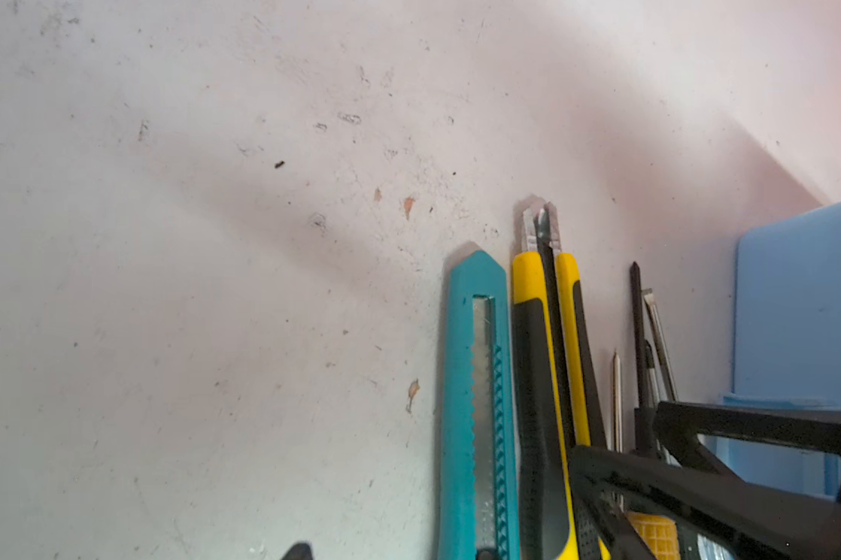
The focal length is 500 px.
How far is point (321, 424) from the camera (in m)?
0.159
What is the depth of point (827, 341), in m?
0.245
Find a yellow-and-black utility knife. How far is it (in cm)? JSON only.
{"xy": [543, 430], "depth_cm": 18.7}
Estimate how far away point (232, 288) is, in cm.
15.1
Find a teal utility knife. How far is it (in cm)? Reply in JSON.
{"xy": [473, 469], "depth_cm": 17.9}
